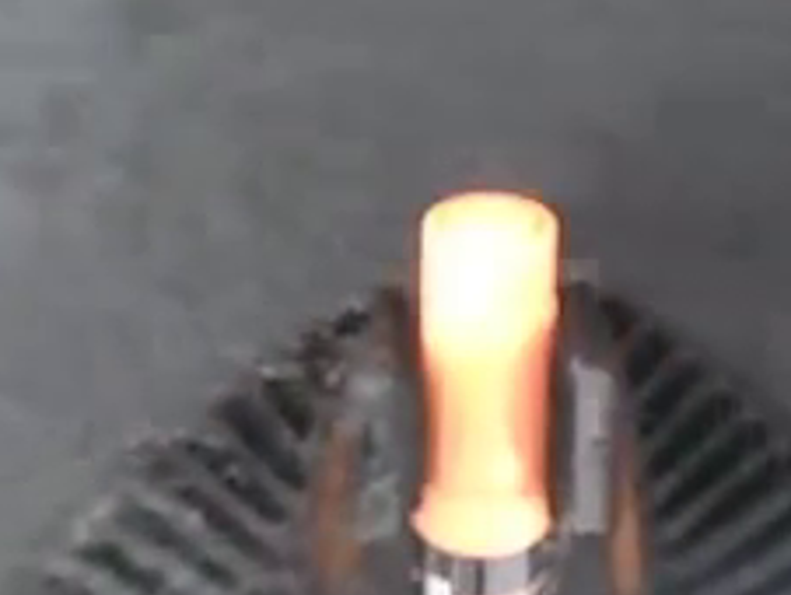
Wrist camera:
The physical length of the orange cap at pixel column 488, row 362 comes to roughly 0.030 m.
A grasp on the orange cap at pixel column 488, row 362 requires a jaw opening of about 0.010 m.
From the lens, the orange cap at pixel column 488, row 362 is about 0.124 m away.
